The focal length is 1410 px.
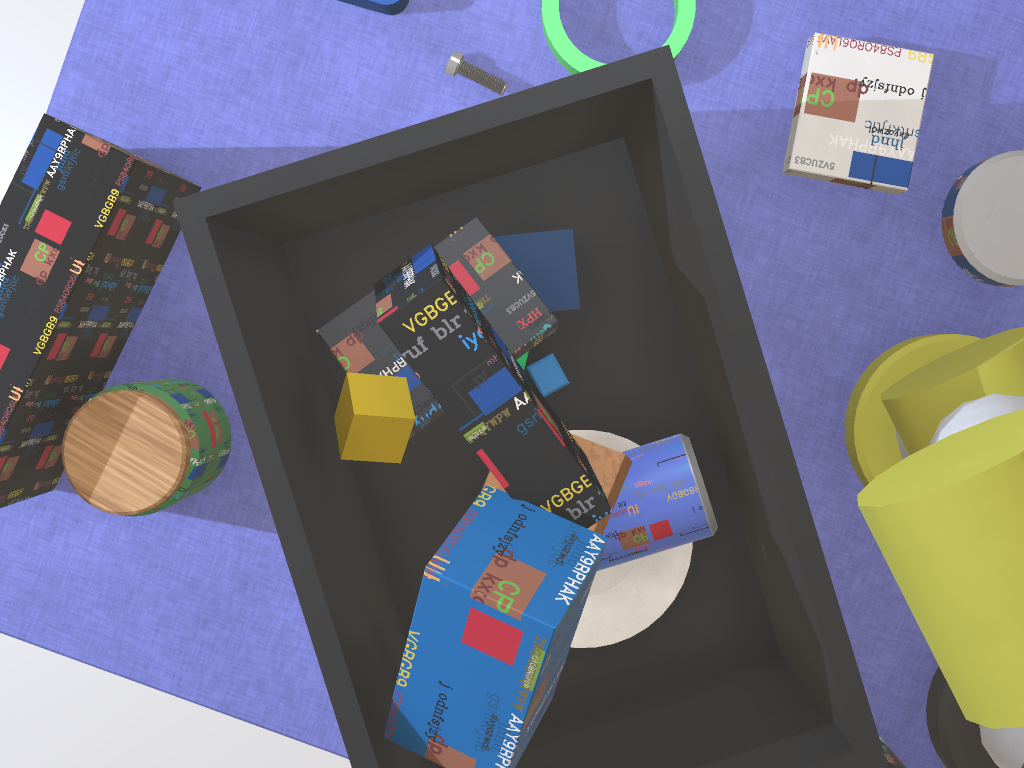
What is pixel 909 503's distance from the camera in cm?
55.8

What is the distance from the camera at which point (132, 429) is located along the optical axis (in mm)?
818

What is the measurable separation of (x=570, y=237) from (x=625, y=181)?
73 millimetres

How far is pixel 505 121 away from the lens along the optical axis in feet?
2.31

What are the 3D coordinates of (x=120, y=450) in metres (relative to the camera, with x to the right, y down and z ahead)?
(-0.227, 0.038, 0.819)

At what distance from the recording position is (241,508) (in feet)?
3.07

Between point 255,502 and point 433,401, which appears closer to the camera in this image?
point 433,401

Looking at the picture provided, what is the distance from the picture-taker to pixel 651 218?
2.961ft

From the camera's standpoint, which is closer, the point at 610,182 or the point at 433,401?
the point at 433,401

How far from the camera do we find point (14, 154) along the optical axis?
1692mm

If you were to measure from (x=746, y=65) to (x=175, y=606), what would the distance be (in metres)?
0.52

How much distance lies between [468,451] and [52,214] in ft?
1.00

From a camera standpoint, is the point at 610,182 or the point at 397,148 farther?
the point at 610,182

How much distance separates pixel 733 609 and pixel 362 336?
0.31 m

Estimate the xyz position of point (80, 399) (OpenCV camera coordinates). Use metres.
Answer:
(-0.273, 0.010, 0.894)

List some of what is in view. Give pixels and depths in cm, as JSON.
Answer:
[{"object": "block", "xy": [546, 265], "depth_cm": 87.5}]

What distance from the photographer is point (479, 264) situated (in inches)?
33.74

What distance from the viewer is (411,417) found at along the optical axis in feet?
2.60
